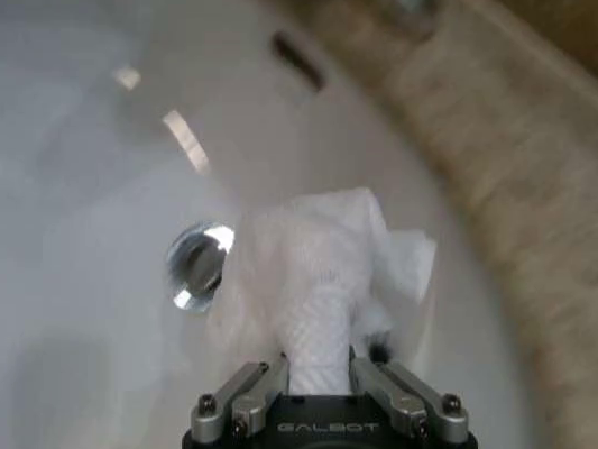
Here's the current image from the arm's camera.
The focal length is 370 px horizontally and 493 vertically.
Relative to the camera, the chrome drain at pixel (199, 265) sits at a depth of 12 in.
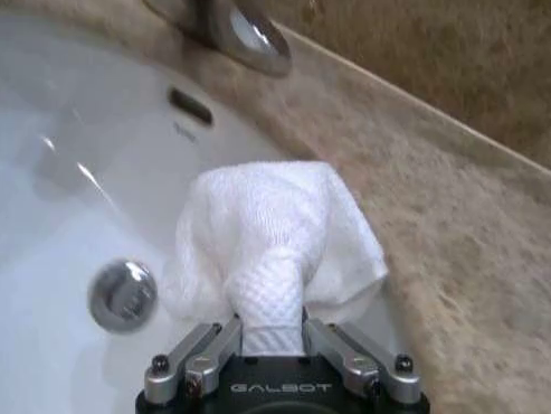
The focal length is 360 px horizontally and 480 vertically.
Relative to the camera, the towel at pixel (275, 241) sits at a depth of 7 in.
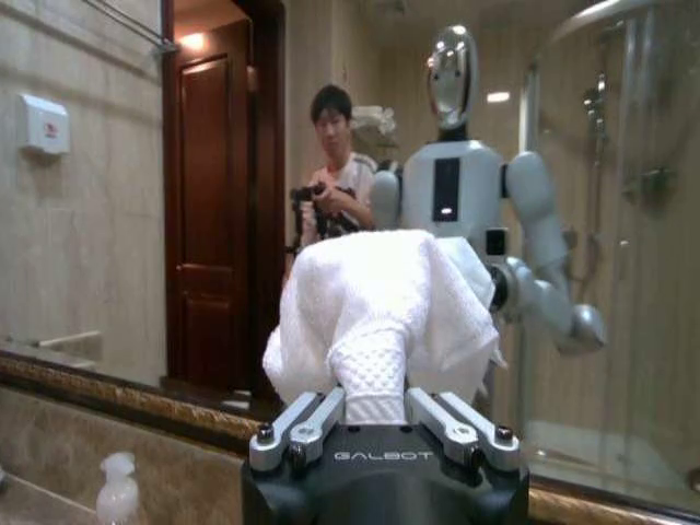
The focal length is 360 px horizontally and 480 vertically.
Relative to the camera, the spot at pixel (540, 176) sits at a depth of 34 in.
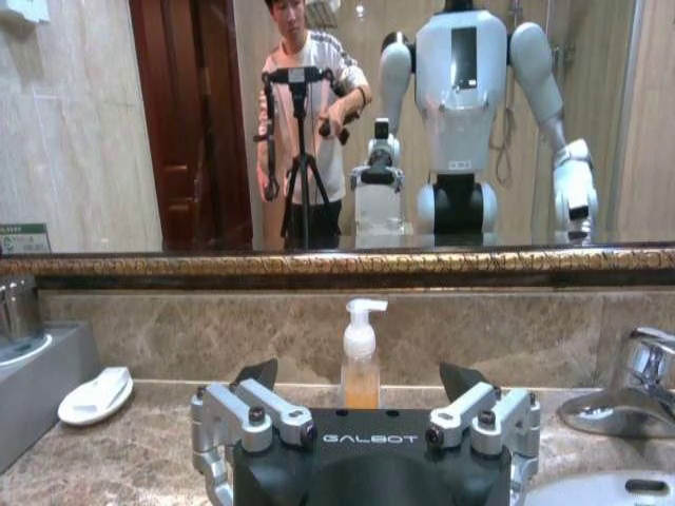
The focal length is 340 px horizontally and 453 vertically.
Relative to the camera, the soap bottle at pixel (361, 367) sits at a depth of 17 in.
